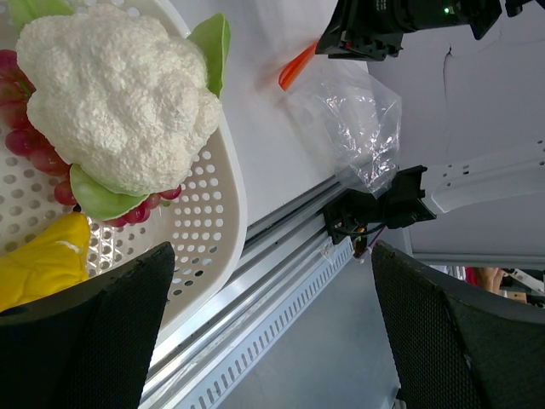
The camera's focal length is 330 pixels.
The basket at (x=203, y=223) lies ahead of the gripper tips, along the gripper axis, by 9.3 centimetres.
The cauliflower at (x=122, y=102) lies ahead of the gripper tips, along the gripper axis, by 7.4 centimetres.
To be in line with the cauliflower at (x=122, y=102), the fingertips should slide 7.8 centimetres left.
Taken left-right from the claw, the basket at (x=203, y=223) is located 5.9 centimetres left.
